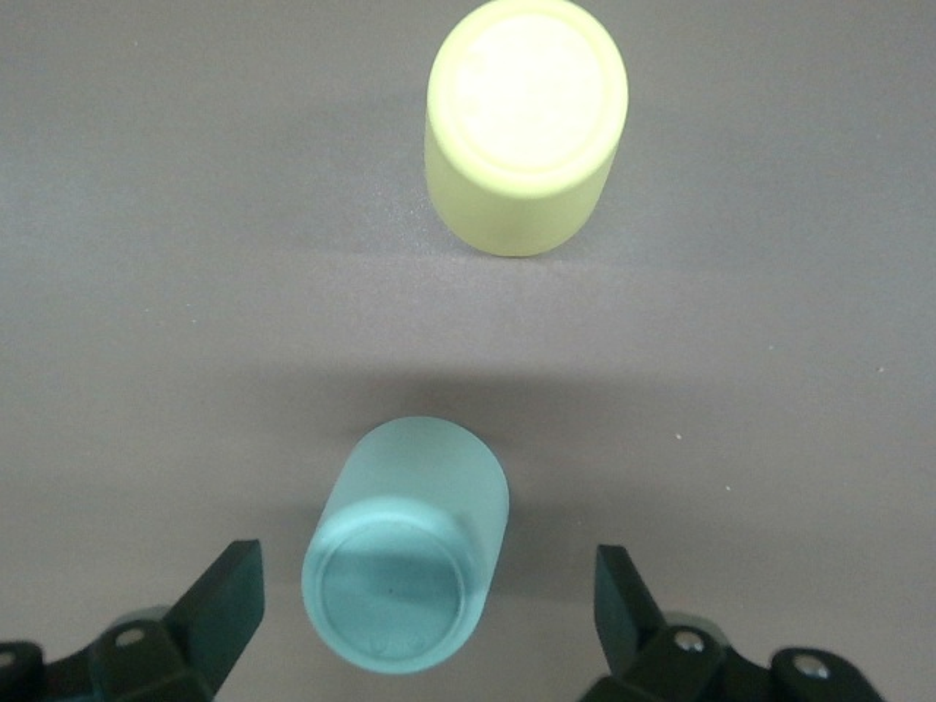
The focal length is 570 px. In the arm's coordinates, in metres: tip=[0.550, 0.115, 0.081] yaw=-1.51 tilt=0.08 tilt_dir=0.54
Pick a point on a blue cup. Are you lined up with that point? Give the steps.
Blue cup: pixel (401, 556)
Spot straight below the gripper: (434, 557)
Error right in the image ≈ -0.010 m
Error up in the image ≈ 0.000 m
Image right, in the arm's axes = (cos(yaw), sin(yaw)) = (cos(-1.51), sin(-1.51)) = (0.061, -0.998)
Image up, in the arm's axes = (-sin(yaw), cos(yaw)) = (0.998, 0.061)
Move = error right · image right + error up · image up = -0.010 · (0.061, -0.998) + 0.000 · (0.998, 0.061) = (-0.001, 0.010) m
Target = tip + move = (0.550, 0.115) + (-0.001, 0.010) = (0.549, 0.125) m
Length of the move = √((-0.001)² + 0.010²) = 0.010 m
Lined up (within 0.02 m)? 0.010 < 0.02, so yes
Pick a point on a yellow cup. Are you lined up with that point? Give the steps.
Yellow cup: pixel (528, 81)
Spot straight below the gripper: (434, 557)
Error right in the image ≈ 0.028 m
Error up in the image ≈ 0.135 m
Image right, in the arm's axes = (cos(yaw), sin(yaw)) = (cos(-1.51), sin(-1.51)) = (0.061, -0.998)
Image up, in the arm's axes = (-sin(yaw), cos(yaw)) = (0.998, 0.061)
Move = error right · image right + error up · image up = 0.028 · (0.061, -0.998) + 0.135 · (0.998, 0.061) = (0.136, -0.020) m
Target = tip + move = (0.550, 0.115) + (0.136, -0.020) = (0.686, 0.095) m
Length of the move = √(0.136² + (-0.020)²) = 0.137 m
Lined up (within 0.02 m)? 0.137 ≥ 0.02, so no
